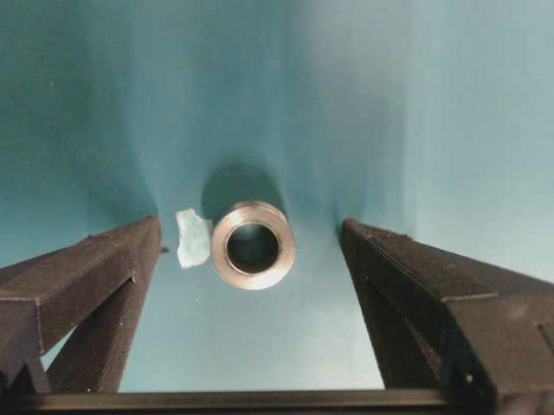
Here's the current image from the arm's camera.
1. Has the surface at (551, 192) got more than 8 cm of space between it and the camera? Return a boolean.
true
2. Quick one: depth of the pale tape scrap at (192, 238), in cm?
16.9 cm
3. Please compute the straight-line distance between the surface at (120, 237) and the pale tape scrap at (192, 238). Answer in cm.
3.4 cm
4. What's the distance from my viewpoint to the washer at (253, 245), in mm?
169 mm
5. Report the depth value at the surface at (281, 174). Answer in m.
0.167 m
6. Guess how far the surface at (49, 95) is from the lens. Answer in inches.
6.3 in
